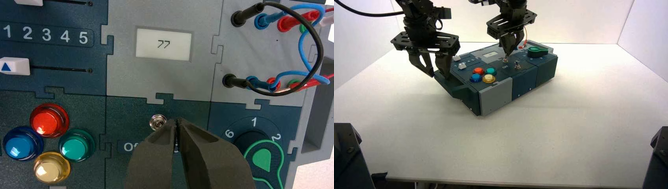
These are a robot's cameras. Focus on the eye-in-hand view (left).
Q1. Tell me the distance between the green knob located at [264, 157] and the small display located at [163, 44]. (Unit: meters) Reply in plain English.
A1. Straight-line distance, the green knob located at [264, 157] to the small display located at [163, 44]: 0.141 metres.

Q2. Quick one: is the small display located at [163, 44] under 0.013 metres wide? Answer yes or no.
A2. No

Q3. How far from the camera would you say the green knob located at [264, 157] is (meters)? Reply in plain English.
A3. The estimated depth of the green knob located at [264, 157] from the camera is 0.155 metres.

